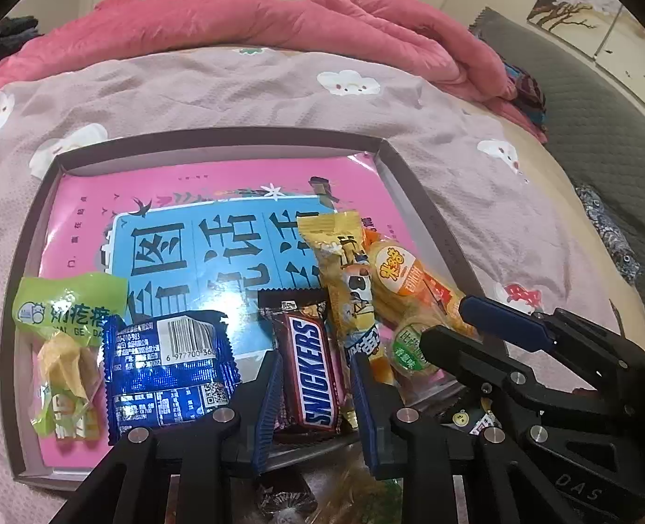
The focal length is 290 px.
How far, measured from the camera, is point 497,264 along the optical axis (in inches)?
10.31

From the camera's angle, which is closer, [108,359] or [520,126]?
[108,359]

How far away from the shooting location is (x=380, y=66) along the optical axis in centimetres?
40.7

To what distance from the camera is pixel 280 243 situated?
0.19 metres

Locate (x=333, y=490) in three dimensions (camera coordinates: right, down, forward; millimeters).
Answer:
(6, 106, 104)

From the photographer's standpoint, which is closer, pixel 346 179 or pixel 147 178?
pixel 147 178

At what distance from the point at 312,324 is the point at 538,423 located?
11.5cm

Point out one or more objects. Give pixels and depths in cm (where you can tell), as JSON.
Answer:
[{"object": "yellow packet", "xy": [348, 283], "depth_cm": 14.1}, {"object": "orange rice-cracker pack", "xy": [413, 278], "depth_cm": 17.7}, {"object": "shallow grey box", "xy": [419, 193], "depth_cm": 23.7}, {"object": "green packet", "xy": [67, 311]}, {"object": "blue packet", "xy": [166, 367], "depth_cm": 10.8}]

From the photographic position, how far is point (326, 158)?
25.7 centimetres

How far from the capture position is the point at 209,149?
21.2 cm

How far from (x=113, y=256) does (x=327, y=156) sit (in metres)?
0.20

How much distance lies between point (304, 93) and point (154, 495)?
0.39 metres

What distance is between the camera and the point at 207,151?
21.2cm

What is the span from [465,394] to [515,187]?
1.006ft

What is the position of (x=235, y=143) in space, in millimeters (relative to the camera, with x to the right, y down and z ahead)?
(-72, -100, 219)

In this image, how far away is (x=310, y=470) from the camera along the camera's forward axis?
0.12 meters

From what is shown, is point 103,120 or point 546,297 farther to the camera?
point 546,297

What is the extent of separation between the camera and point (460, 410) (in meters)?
0.15
